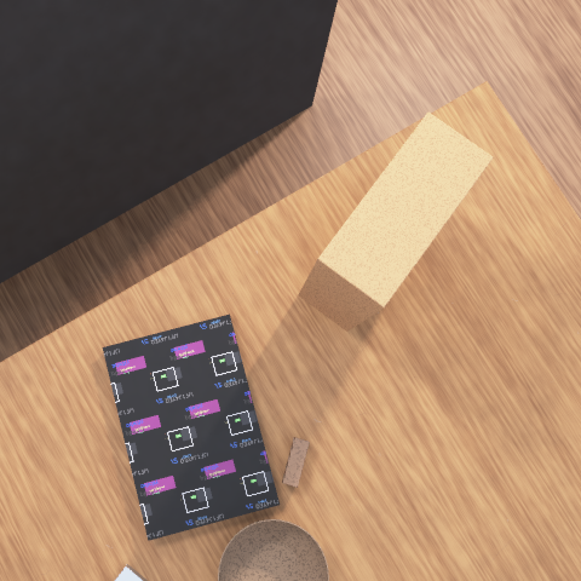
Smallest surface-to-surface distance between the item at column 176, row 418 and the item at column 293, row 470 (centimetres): 0.9
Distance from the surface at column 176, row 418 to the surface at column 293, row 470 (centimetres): 15.5
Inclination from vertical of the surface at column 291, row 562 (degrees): 89
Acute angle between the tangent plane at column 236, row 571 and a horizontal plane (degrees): 36
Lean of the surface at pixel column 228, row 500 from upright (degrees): 90
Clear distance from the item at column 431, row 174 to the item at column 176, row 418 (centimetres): 9.0
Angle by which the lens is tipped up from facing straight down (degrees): 9
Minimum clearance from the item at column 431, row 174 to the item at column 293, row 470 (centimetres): 14.4
